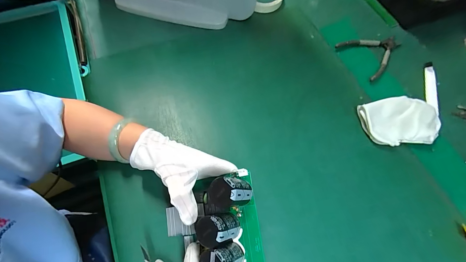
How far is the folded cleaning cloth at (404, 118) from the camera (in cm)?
39.3
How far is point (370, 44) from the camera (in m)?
0.463
